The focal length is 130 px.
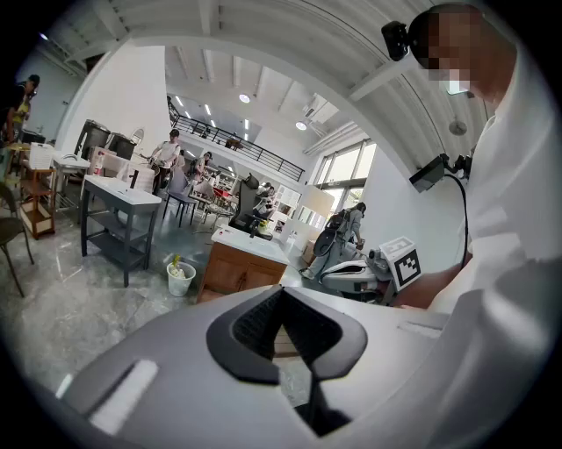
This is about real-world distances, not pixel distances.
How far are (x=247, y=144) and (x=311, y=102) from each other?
3.791 m

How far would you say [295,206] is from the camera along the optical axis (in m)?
6.058

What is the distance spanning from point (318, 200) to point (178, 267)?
378.9 centimetres

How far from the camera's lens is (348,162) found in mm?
4598

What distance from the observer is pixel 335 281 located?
232 mm

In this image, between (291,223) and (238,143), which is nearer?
(291,223)

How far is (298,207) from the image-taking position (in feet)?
13.303

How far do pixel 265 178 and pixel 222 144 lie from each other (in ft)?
9.644

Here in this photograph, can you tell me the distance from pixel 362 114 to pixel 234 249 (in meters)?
2.180

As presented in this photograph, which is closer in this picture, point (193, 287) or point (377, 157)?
point (193, 287)

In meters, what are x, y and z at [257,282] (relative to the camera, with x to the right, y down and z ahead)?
(-0.190, 0.488, 1.023)

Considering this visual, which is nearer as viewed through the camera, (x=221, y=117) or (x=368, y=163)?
(x=368, y=163)

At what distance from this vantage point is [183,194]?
6.716ft

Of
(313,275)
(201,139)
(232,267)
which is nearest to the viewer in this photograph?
(232,267)

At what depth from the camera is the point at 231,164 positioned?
6586 mm

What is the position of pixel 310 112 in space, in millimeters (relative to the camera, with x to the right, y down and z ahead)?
(1106, -4183, 4069)

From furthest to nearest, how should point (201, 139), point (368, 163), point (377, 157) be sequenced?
1. point (201, 139)
2. point (368, 163)
3. point (377, 157)

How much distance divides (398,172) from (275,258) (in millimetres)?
3284

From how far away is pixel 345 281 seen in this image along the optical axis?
224mm

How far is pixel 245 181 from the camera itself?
1697 mm

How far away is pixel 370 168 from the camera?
311.7cm

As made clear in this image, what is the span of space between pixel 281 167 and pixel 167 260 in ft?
22.623

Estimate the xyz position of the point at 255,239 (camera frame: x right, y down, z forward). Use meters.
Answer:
(-0.253, 0.161, 1.274)
